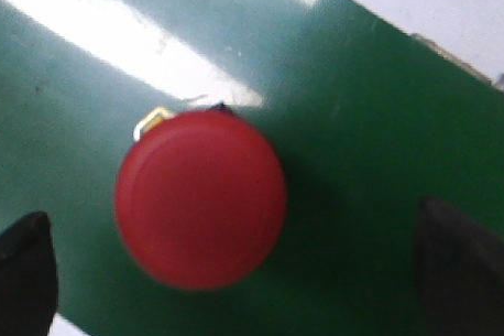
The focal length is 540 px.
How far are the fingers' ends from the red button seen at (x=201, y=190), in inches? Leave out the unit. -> 0.6
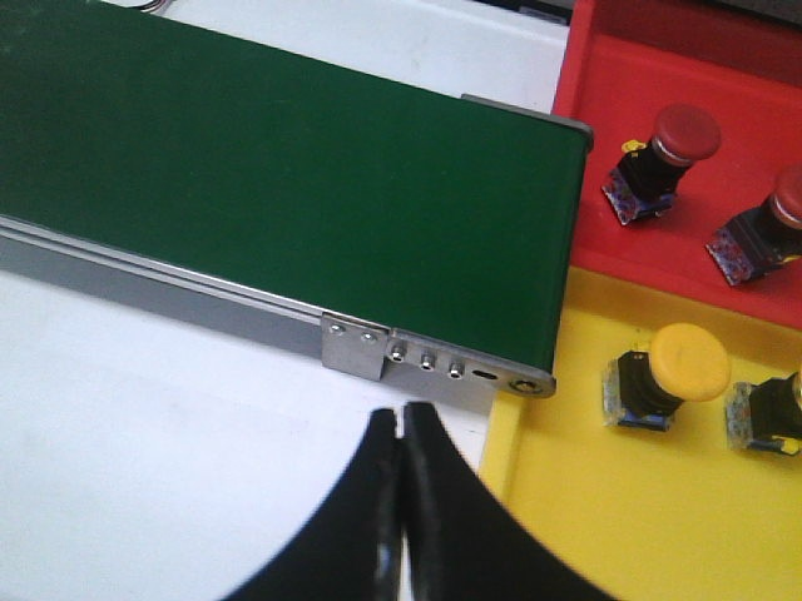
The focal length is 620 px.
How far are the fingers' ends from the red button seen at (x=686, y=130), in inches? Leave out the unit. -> 11.8
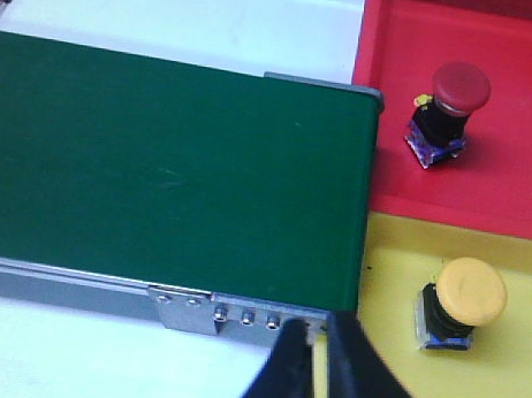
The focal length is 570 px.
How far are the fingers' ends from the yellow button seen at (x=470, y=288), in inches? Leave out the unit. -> 8.2
